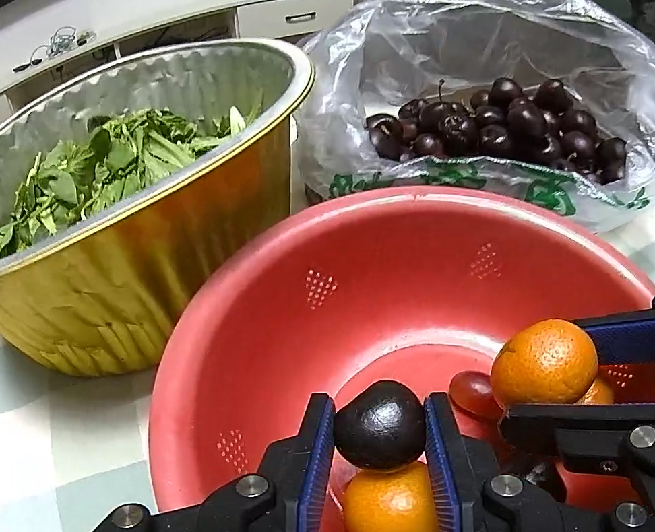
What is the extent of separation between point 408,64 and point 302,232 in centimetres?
16.0

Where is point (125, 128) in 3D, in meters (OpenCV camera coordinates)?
(-0.127, -0.086, 0.227)

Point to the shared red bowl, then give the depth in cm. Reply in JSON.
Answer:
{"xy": [229, 355], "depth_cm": 14.0}

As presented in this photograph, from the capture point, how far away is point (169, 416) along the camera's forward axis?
0.112 metres

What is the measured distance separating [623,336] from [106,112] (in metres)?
0.350

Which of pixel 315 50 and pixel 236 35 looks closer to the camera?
pixel 315 50

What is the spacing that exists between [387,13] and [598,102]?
0.162m

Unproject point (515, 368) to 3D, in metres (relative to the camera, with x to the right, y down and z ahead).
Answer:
(0.057, 0.031, 0.114)

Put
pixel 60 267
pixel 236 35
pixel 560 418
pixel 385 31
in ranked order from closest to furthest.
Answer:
pixel 560 418 → pixel 60 267 → pixel 385 31 → pixel 236 35

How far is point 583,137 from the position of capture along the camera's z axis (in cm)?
24.6

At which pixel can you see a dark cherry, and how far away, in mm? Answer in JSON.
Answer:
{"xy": [381, 425], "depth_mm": 108}

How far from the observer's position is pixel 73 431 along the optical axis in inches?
6.48

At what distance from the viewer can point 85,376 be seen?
0.185m

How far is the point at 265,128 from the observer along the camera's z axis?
0.461ft

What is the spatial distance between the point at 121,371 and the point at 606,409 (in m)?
0.201

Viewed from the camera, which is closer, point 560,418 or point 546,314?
point 560,418

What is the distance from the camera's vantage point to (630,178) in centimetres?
18.9

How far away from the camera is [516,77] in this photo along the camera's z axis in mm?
295

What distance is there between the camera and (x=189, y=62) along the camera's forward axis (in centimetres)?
27.0
